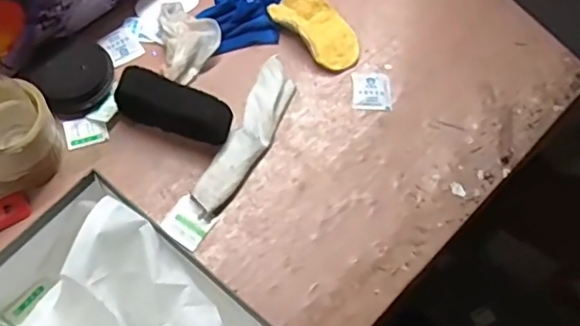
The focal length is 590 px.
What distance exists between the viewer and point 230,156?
617 millimetres

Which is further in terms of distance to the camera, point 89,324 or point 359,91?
point 359,91

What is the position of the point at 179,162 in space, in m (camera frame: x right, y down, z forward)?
(-0.120, -0.001, 0.632)

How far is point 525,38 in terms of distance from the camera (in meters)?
0.740

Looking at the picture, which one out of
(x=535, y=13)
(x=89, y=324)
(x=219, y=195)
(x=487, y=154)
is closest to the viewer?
(x=89, y=324)

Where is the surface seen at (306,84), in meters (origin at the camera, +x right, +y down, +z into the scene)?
(0.018, -0.092, 0.689)

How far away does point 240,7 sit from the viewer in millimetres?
713

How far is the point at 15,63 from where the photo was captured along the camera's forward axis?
25.05 inches

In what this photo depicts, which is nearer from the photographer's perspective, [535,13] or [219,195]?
[219,195]

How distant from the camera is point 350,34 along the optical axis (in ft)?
2.338

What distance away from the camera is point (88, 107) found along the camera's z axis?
0.641 m

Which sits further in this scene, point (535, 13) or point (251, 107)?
point (535, 13)

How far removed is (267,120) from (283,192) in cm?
8.1

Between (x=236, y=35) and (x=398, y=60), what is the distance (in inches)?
7.65

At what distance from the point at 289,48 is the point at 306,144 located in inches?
5.12

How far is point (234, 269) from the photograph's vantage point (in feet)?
1.889

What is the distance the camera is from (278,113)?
2.157 feet

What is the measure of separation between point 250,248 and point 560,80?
410 millimetres

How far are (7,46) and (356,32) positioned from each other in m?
0.403

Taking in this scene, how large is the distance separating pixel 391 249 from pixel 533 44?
32.2cm

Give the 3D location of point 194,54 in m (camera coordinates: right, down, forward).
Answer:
(-0.111, -0.126, 0.674)

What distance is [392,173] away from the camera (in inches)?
25.29

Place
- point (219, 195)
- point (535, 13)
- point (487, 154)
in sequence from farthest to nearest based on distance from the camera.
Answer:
point (535, 13), point (487, 154), point (219, 195)
